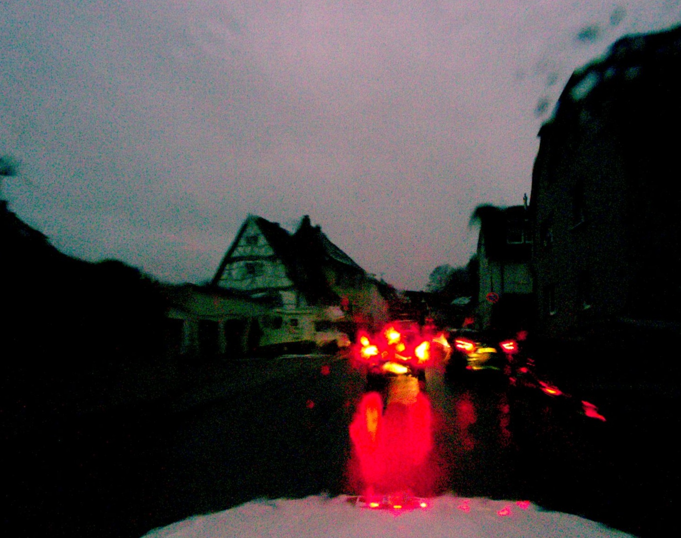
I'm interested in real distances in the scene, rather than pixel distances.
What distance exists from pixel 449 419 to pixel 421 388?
419 centimetres

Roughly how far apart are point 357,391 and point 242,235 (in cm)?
2875

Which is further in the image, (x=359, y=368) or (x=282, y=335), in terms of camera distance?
(x=282, y=335)

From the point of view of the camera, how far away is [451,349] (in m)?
12.9

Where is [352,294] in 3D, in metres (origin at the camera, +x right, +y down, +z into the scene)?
(1.27, 2.89, 47.64)

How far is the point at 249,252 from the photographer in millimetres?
37725

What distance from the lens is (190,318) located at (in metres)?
23.7

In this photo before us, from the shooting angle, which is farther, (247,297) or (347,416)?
(247,297)

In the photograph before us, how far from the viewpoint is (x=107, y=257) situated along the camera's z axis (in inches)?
352

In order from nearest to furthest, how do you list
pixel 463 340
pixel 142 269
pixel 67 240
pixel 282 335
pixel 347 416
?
pixel 347 416, pixel 67 240, pixel 142 269, pixel 463 340, pixel 282 335

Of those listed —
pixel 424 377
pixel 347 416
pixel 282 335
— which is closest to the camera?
pixel 347 416

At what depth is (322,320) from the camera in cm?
2933

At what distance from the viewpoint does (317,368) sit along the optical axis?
16298 millimetres

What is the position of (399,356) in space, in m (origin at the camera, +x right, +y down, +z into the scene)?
(1.57, 2.32, 11.63)

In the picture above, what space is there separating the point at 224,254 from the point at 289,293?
6.48 m

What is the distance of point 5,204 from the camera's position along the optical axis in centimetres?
620

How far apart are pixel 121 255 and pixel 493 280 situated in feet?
89.0

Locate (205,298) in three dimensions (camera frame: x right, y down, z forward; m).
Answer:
(-7.47, 1.75, 25.53)

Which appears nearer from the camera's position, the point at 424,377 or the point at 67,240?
the point at 67,240

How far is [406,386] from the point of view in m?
11.4

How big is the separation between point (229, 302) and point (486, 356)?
19.0 meters

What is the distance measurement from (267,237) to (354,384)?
88.4 ft

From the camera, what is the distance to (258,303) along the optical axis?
31983 millimetres
